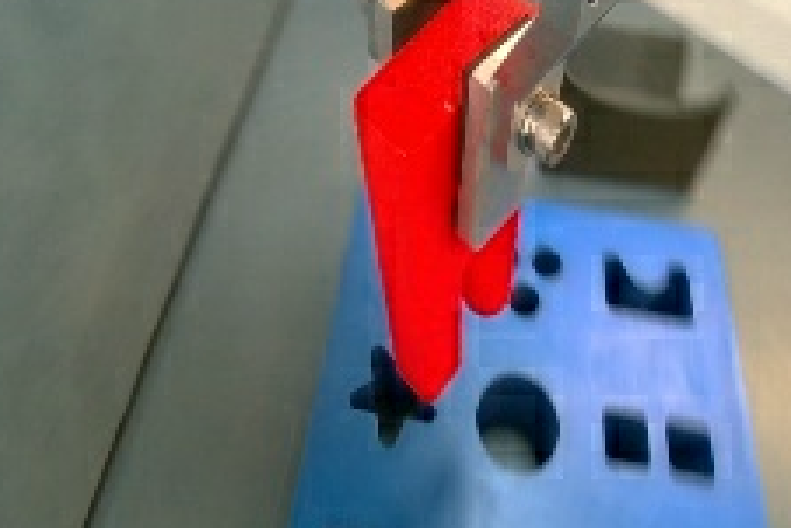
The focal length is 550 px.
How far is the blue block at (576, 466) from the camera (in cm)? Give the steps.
Actual size ~ 23.0 cm
Opposite edges: (302, 466), (754, 466)
Size in pixels = 754 - 302 = 452 px
Depth = focal length * actual size / size in pixels = 550 * 23.0 / 452 = 28.0 cm
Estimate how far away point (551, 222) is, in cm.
34.8
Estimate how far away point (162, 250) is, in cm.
37.5
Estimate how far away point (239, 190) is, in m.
0.423
